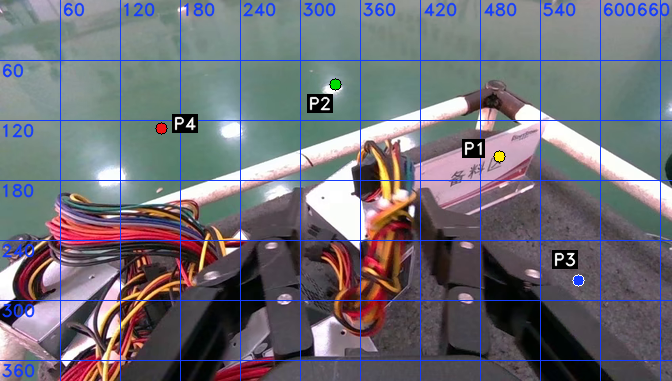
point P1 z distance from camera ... 0.4 m
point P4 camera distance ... 1.9 m
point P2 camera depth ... 2.2 m
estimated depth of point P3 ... 0.4 m
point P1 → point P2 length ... 1.9 m
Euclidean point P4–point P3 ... 2.0 m
